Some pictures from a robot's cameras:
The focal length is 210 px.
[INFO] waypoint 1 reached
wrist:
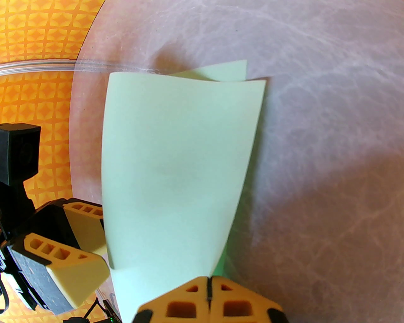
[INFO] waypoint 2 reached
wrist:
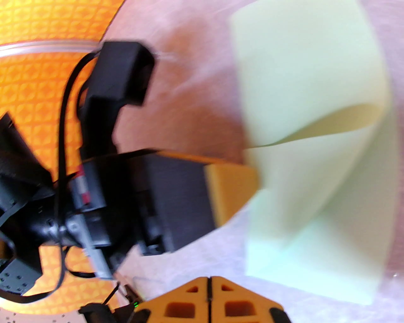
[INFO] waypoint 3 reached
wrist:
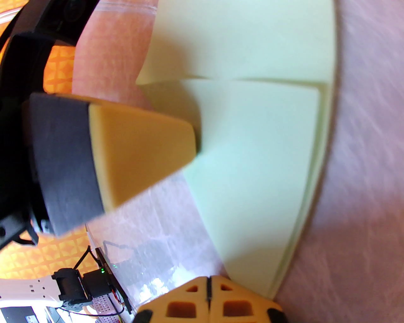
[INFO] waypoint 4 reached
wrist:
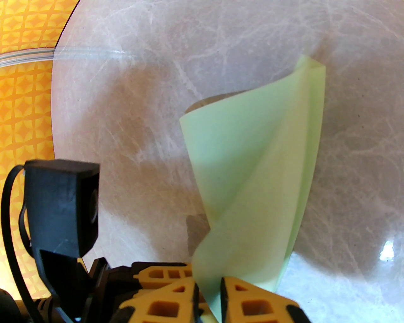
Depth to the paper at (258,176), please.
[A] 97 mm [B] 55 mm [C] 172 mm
A
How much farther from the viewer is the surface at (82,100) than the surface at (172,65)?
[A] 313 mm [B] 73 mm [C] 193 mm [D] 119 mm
D
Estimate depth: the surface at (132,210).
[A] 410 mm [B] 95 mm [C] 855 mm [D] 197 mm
D
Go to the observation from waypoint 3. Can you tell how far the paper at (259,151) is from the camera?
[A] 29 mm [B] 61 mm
B
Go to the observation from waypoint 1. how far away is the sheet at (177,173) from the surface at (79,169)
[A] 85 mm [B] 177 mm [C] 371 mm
C
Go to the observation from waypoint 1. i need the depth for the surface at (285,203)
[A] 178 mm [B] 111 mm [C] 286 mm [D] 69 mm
D
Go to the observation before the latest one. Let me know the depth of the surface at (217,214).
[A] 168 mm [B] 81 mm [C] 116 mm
B
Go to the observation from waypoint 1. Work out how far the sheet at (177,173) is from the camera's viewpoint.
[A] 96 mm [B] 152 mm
A
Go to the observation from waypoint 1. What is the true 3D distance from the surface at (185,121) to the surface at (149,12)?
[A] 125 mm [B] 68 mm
A
